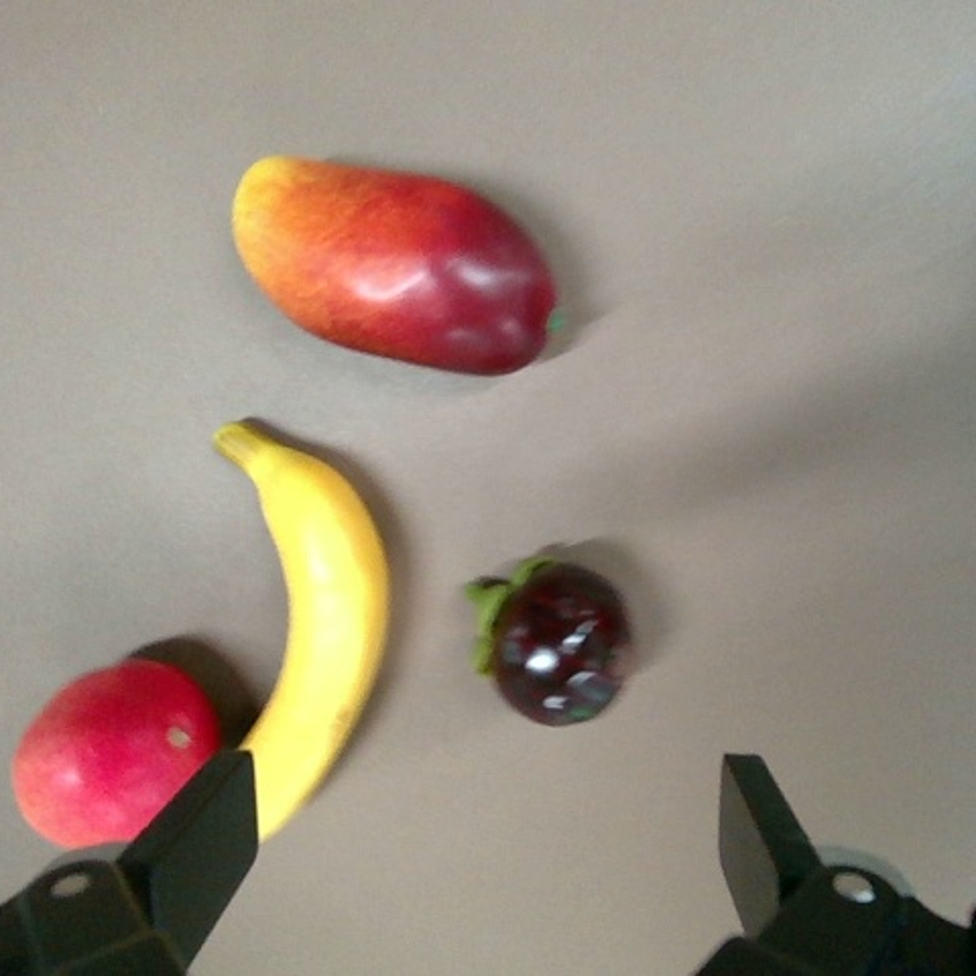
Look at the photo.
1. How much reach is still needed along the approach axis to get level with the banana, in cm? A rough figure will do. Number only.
15
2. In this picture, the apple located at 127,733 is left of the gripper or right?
left
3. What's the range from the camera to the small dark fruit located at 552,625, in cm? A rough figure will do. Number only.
29
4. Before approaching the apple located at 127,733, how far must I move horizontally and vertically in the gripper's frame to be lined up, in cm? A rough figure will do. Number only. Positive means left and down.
(+15, +4)
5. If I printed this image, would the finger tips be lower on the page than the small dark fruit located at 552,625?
yep
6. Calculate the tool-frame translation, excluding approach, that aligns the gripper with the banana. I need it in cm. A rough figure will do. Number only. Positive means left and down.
(+7, -4)
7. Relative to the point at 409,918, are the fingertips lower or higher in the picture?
higher
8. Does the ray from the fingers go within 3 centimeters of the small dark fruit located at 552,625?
yep
